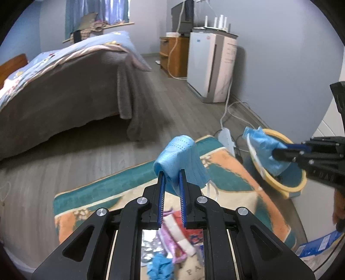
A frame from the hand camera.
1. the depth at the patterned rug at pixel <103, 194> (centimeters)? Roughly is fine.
roughly 26 centimetres
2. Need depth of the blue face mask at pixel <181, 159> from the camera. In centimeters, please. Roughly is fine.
roughly 12 centimetres
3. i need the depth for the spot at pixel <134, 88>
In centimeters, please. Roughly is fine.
roughly 56 centimetres
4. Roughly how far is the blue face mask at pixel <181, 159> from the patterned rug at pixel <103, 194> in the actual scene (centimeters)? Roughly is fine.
roughly 24 centimetres
